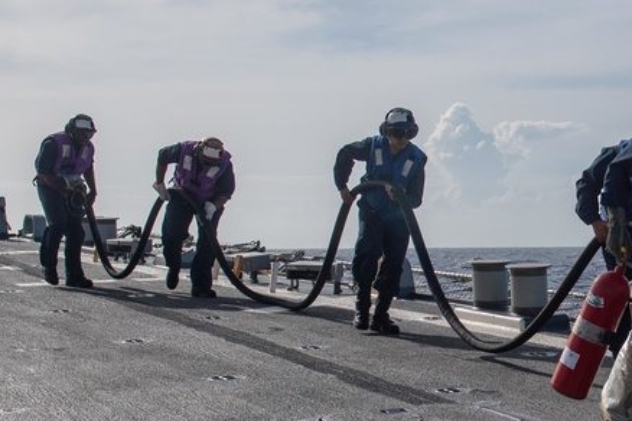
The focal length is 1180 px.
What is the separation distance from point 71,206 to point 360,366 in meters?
7.50

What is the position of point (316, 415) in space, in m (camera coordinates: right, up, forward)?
(0.01, -1.23, 7.08)

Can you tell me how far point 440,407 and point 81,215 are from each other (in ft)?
30.2

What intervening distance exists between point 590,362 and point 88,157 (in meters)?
10.7

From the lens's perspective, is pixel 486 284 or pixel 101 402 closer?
pixel 101 402

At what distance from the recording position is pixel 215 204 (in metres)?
15.4

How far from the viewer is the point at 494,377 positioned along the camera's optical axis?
8.53 meters

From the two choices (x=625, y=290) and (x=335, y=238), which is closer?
(x=625, y=290)

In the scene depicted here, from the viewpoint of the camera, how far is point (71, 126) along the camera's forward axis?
15939mm

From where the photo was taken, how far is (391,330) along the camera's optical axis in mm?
11121

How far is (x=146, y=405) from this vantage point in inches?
294

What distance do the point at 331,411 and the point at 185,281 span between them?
10531 mm

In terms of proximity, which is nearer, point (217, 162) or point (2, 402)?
point (2, 402)

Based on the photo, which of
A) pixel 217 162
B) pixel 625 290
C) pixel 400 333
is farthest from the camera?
pixel 217 162

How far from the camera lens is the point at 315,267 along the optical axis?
16.0 meters

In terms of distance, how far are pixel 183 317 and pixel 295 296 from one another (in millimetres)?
2499

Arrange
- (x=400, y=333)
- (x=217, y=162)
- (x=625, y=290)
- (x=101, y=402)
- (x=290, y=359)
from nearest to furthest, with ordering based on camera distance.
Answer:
1. (x=625, y=290)
2. (x=101, y=402)
3. (x=290, y=359)
4. (x=400, y=333)
5. (x=217, y=162)

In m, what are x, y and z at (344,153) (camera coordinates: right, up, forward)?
(0.28, 0.56, 11.68)

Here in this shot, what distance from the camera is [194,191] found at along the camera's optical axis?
15.4 metres

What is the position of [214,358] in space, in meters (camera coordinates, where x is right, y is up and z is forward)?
(-0.80, -1.17, 9.42)

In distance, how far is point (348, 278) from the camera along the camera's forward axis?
17.3 metres

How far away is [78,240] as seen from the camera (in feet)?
51.8

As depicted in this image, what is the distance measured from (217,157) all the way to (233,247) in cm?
484
